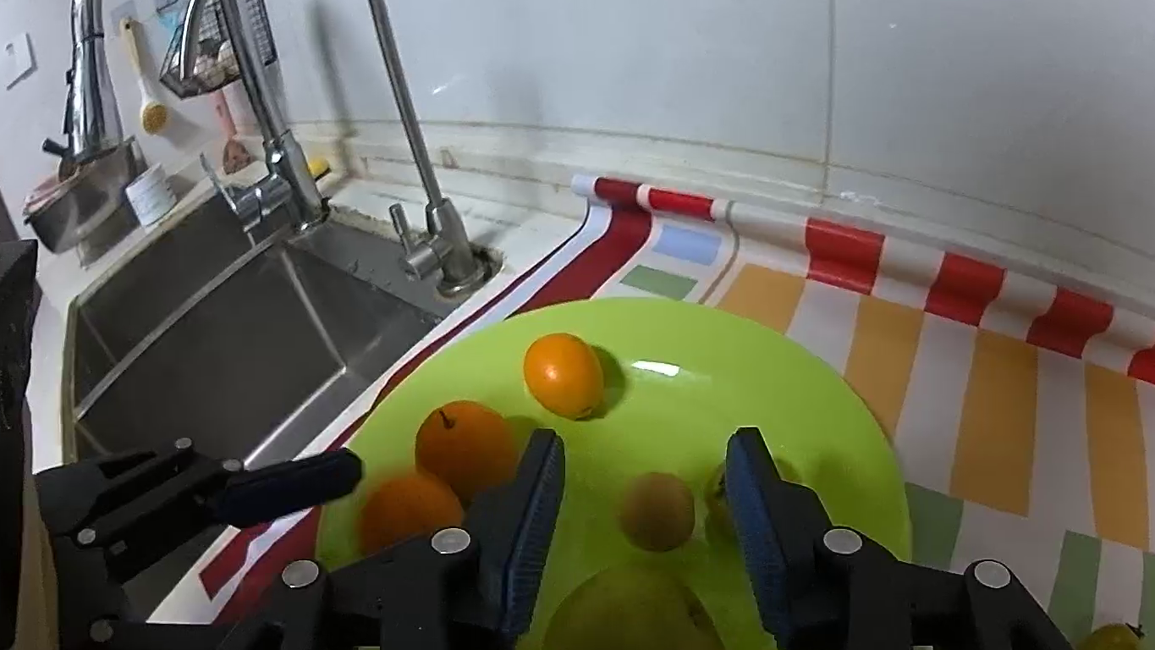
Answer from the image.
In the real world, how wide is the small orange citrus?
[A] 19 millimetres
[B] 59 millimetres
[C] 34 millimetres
[C]
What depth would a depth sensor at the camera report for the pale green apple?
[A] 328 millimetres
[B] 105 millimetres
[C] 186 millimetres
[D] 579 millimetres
[B]
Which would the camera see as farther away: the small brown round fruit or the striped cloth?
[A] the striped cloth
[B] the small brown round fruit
[A]
